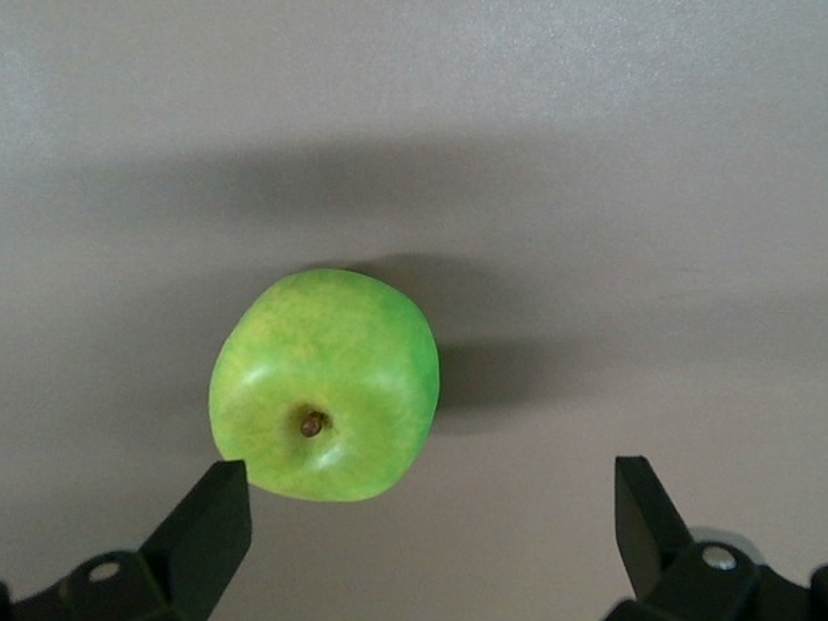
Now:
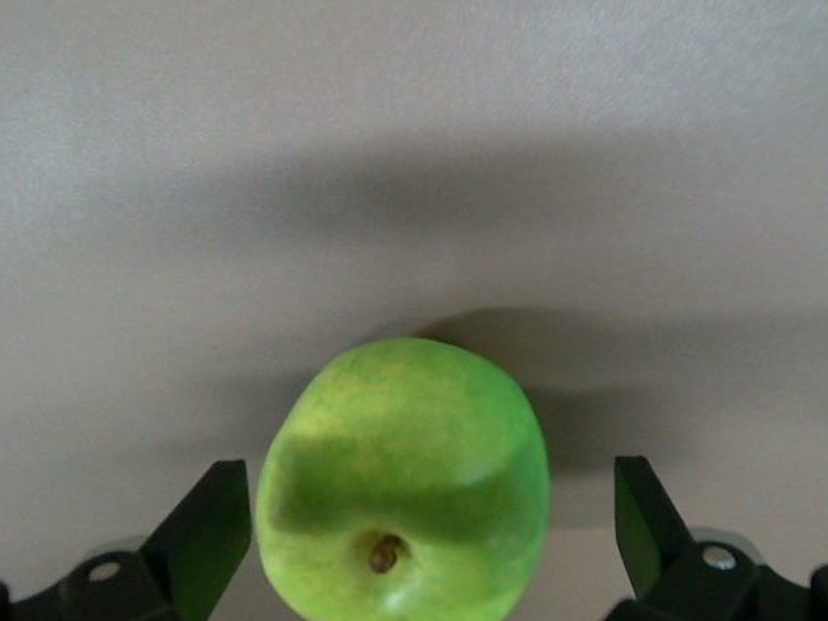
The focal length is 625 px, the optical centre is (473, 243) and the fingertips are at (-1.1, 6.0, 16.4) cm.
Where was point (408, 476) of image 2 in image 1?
[335, 360]
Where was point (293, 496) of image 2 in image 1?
[244, 375]
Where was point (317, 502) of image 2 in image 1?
[264, 380]
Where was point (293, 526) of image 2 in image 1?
[243, 399]
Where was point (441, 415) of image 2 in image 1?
[362, 320]
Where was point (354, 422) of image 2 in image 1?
[295, 321]
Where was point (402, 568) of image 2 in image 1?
[325, 436]
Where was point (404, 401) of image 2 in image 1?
[334, 308]
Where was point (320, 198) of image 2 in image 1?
[262, 178]
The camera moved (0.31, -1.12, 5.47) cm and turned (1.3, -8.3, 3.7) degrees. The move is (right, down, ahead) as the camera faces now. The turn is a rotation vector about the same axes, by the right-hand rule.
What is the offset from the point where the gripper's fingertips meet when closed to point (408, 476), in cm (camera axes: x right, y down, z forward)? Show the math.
In image 1: (335, 360)
Lens distortion: small
Without the rotation = (335, 360) rotated by (-1.3, 8.3, -3.7) degrees = (435, 378)
Shift in y = 378 - 476 = -98 px
Pixels from centre = 378 - 243 = 135 px
Depth = (focal length * move down - pixels from centre * move ahead) / shift = (625 * (-1.12) - 135 * 5.47) / (-98) = (-700 - 738.45) / (-98) = -1438.45 / (-98) = 14.7 cm
Right of the camera = (x - centre x) * depth / focal length = (408 - 473) * 14.7 / 625 = -1.5 cm
Down from the camera = (y - centre y) * depth / focal length = (476 - 243) * 14.7 / 625 = 5.5 cm
Offset = (right, down, depth) - fingertips = (-1.5, 5.5, 14.7) - (-1.1, 6.0, 16.4) = (-0.4, -0.5, -1.7) cm
Between the fingers? yes
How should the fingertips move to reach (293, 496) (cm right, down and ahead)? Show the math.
In image 1: (244, 375)
Lens distortion: small
Without the rotation = (244, 375) rotated by (-1.3, 8.3, -3.7) degrees = (350, 395)
Shift in y = 395 - 496 = -101 px
Pixels from centre = 395 - 243 = 152 px
Depth = (focal length * move down - pixels from centre * move ahead) / shift = (625 * (-1.12) - 152 * 5.47) / (-101) = (-700 - 831.44) / (-101) = -1531.44 / (-101) = 15.2 cm
Right of the camera = (x - centre x) * depth / focal length = (293 - 473) * 15.2 / 625 = -4.4 cm
Down from the camera = (y - centre y) * depth / focal length = (496 - 243) * 15.2 / 625 = 6.2 cm
Offset = (right, down, depth) - fingertips = (-4.4, 6.2, 15.2) - (-1.1, 6.0, 16.4) = (-3.3, 0.2, -1.2) cm
Between the fingers? maybe
